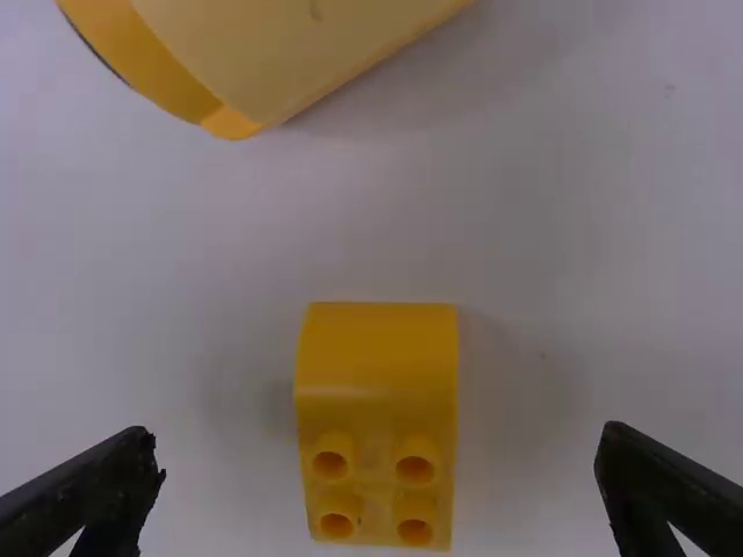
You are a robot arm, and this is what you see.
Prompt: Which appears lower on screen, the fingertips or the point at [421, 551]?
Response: the point at [421, 551]

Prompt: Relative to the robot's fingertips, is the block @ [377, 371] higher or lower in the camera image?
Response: higher

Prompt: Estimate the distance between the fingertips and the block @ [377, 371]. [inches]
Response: 0.9

